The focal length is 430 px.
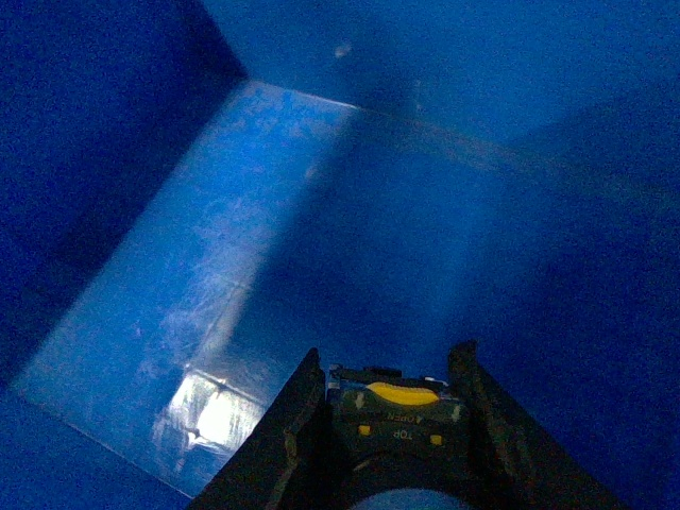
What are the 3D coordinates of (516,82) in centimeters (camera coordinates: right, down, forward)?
(10.9, -11.7, 28.1)

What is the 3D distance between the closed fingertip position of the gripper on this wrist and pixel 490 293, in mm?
196

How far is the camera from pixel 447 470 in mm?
75

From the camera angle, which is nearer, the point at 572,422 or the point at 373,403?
the point at 373,403

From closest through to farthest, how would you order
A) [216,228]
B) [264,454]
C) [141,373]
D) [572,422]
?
[264,454]
[572,422]
[141,373]
[216,228]

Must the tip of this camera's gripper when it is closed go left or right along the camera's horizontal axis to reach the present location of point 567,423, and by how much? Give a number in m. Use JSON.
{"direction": "right", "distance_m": 0.114}

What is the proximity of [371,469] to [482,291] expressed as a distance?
0.734ft

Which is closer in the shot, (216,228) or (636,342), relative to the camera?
(636,342)

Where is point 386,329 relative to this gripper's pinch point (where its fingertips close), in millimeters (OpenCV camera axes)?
(14, 22, 176)

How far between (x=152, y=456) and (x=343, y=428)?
0.762ft

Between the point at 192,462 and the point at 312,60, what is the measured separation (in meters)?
0.305

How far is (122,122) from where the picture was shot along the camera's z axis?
0.347 meters

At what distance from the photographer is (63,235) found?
33.6 centimetres

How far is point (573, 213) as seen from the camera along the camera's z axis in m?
0.298

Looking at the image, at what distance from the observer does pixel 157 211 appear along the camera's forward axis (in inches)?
13.37

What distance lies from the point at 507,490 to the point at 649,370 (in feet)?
0.767

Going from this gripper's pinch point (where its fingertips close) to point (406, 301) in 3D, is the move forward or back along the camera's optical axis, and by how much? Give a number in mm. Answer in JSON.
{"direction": "forward", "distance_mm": 183}

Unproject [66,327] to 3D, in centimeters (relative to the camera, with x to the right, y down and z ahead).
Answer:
(-20.2, 4.8, 30.2)

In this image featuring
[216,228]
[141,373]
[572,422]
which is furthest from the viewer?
[216,228]

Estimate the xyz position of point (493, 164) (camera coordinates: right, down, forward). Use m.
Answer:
(0.108, -0.073, 0.324)

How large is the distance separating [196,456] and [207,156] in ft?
0.764

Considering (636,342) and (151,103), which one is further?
(151,103)

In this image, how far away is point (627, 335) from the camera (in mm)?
259

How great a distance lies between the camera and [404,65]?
0.311 metres

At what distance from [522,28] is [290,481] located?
27.4 cm

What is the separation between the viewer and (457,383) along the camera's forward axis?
8.8 centimetres

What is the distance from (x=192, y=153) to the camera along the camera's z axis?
1.193 feet
